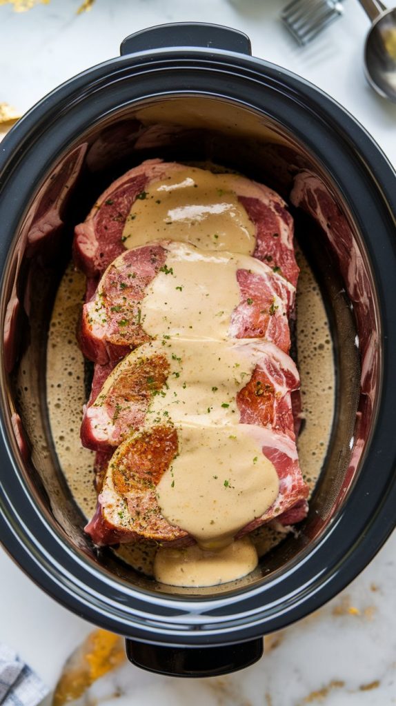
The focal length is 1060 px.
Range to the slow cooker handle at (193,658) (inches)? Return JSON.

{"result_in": 25.4}

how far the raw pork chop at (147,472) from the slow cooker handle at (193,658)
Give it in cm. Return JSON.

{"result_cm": 12.0}

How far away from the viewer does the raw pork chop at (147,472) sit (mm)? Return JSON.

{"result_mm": 685}

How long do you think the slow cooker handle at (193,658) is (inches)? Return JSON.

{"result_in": 3.2}

